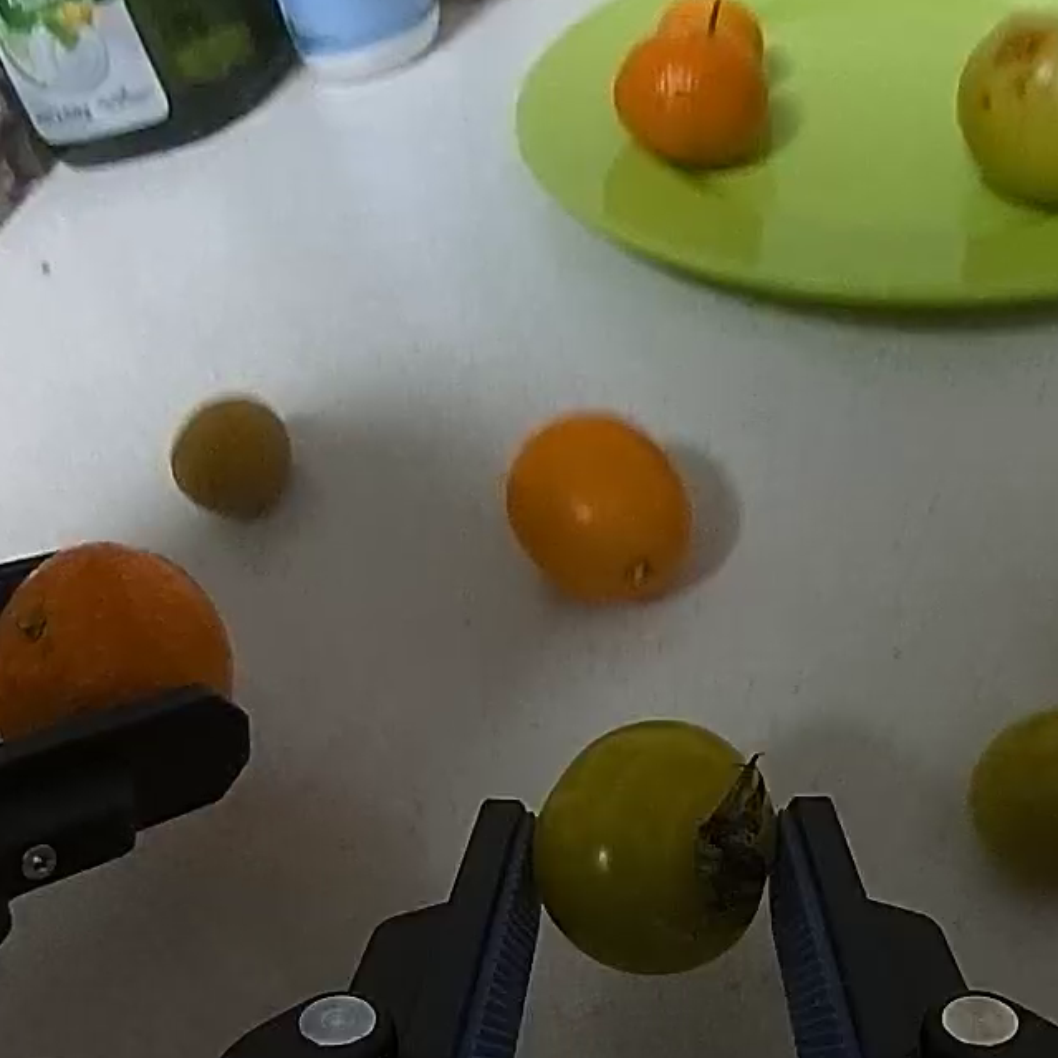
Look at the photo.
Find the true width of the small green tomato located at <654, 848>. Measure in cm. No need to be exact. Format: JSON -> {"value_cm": 3}
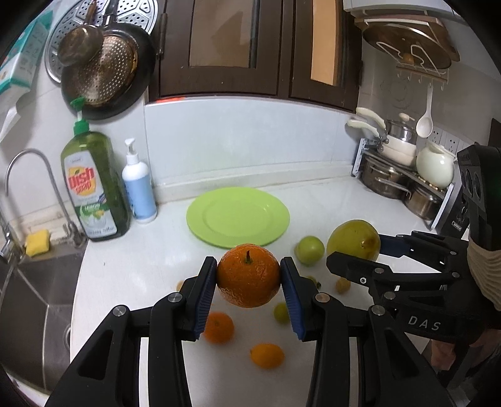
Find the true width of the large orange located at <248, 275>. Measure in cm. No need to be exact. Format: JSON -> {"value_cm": 4}
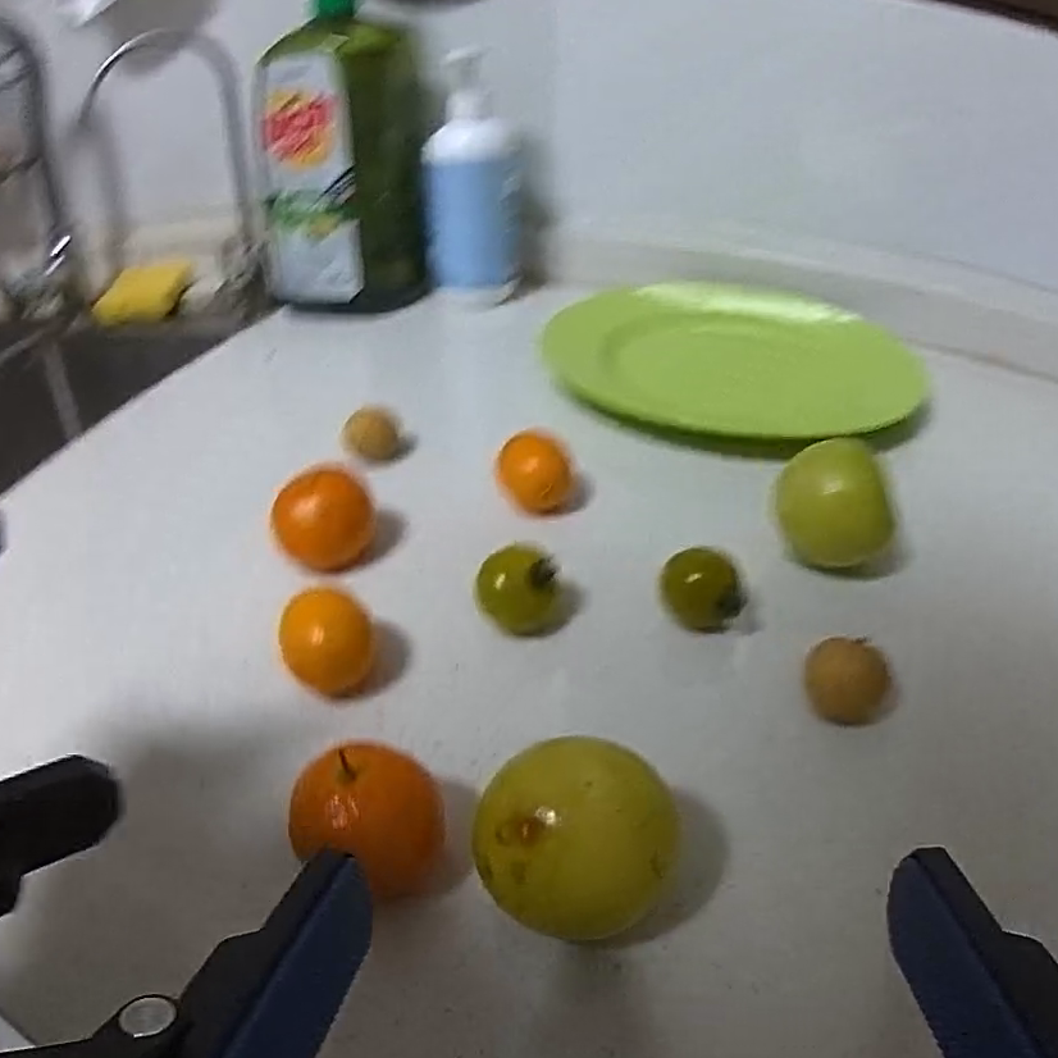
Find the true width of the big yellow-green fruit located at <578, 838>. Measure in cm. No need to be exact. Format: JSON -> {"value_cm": 5}
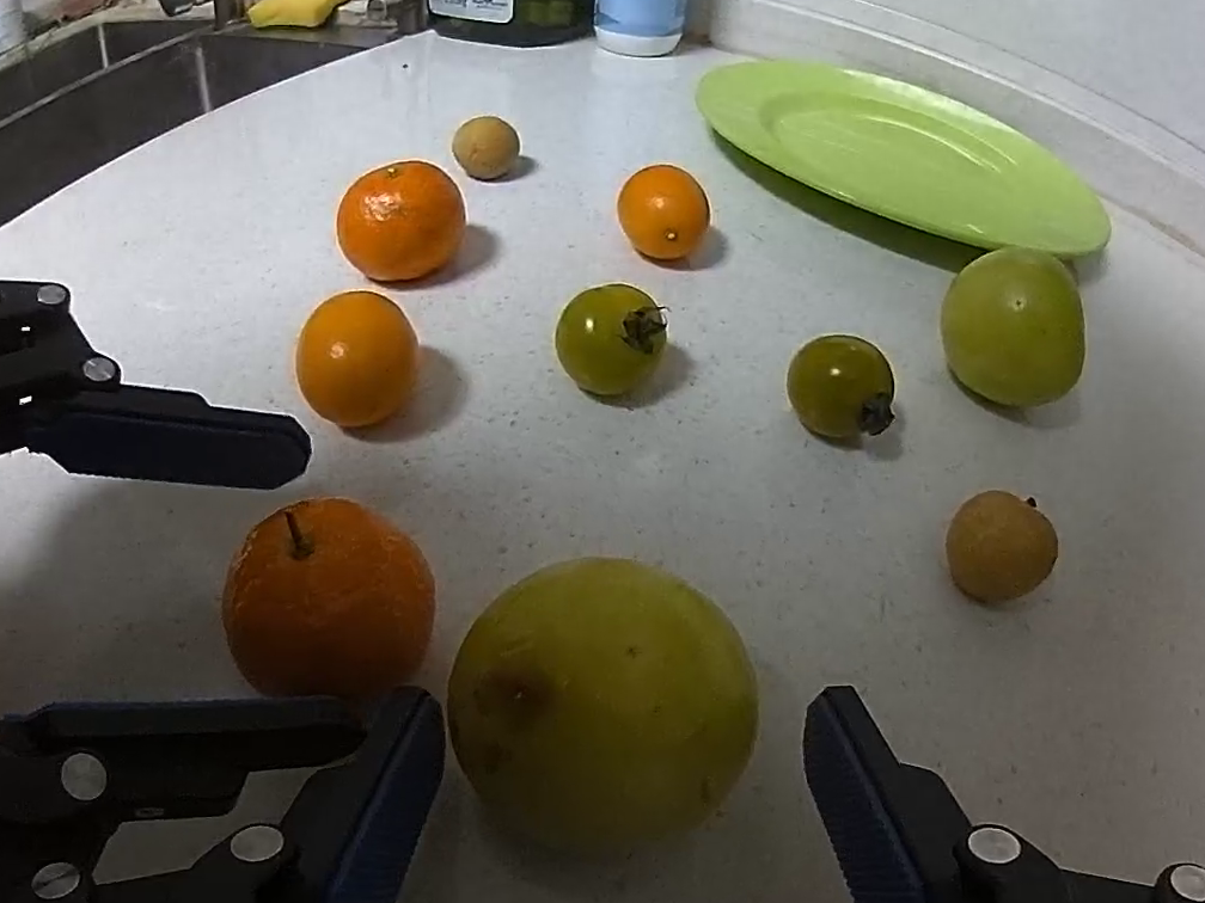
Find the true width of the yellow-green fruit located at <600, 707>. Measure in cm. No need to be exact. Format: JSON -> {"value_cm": 4}
